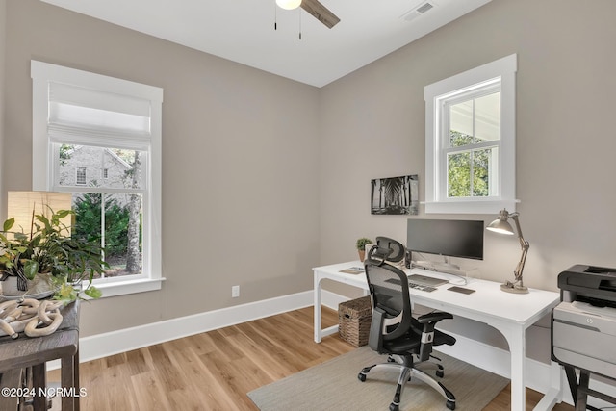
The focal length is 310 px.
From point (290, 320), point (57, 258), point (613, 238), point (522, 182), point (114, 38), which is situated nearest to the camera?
point (57, 258)

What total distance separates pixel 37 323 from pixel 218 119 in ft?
8.41

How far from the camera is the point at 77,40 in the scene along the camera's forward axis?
256cm

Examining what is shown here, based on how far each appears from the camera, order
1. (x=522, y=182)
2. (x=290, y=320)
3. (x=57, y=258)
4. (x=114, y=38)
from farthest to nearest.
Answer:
(x=290, y=320) → (x=114, y=38) → (x=522, y=182) → (x=57, y=258)

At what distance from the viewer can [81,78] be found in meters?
2.55

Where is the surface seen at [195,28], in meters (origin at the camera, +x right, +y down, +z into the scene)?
(-1.01, -1.60, 2.78)

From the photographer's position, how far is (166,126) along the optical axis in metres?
2.99

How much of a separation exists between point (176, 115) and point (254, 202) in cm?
122

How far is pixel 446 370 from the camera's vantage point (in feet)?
7.93

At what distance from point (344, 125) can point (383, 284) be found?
7.56ft

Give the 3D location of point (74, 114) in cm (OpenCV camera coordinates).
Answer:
(-195, -76, 257)

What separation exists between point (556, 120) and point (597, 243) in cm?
84

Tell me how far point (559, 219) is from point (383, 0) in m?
2.06

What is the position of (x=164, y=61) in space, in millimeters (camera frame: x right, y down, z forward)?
(-1392, -1396, 2975)

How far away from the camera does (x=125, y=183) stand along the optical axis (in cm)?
286

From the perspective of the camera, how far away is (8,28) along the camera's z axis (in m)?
2.32

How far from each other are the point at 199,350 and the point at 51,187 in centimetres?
184

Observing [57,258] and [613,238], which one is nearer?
[57,258]

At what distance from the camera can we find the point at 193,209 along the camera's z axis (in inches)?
124

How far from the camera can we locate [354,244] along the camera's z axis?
144 inches

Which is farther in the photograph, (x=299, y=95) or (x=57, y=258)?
(x=299, y=95)

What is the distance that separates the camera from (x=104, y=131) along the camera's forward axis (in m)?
2.67

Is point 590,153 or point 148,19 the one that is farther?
point 148,19
